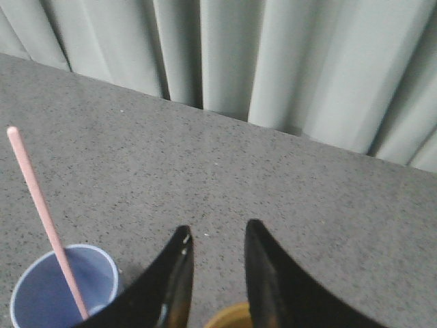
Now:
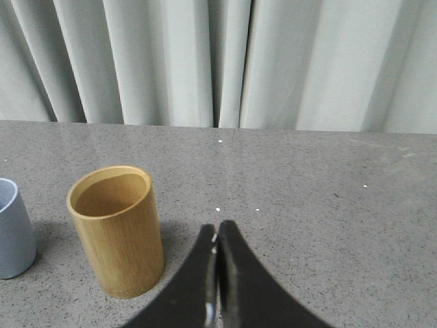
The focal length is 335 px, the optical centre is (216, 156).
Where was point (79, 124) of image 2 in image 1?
[194, 111]
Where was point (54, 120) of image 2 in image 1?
[166, 96]
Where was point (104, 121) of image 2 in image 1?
[223, 109]
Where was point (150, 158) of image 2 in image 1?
[280, 192]
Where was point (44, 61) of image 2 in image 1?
[167, 28]
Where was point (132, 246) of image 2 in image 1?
out of view
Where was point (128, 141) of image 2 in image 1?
[253, 153]
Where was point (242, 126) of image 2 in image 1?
[416, 165]
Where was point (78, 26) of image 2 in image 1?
out of view
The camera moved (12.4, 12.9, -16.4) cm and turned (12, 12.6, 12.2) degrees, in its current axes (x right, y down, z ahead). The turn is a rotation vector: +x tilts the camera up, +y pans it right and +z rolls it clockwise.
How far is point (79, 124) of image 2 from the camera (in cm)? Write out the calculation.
Same point in image 1: (194, 111)
Lens distortion: small
Corrected for the turn = (194, 111) rotated by (-12, -12.6, -12.2) degrees = (116, 195)
Parallax in y = 195 - 124 = 71 px
Pixels from centre = 195 - 156 = 39 px
Depth = (focal length × move down - pixels from centre × move ahead) / parallax = (335 × 12.9 - 39 × (-16.4)) / 71 = (4321.5 - (-639.6)) / 71 = 4961.1 / 71 = 69.9 cm
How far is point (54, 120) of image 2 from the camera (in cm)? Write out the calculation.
Same point in image 1: (166, 96)
Lens distortion: small
Corrected for the turn = (166, 96) rotated by (-12, -12.6, -12.2) degrees = (83, 186)
Parallax in y = 186 - 120 = 66 px
Pixels from centre = 186 - 156 = 30 px
Depth = (focal length × move down - pixels from centre × move ahead) / parallax = (335 × 12.9 - 30 × (-16.4)) / 66 = (4321.5 - (-492)) / 66 = 4813.5 / 66 = 72.9 cm
